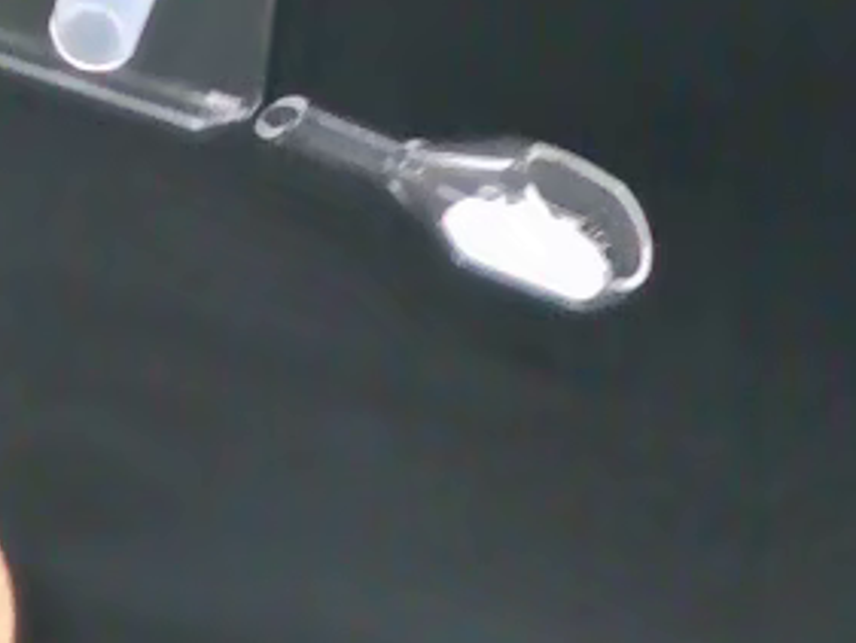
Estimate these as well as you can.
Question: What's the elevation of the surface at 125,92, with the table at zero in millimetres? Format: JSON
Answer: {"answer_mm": 0}

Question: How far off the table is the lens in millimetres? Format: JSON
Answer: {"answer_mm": 365}

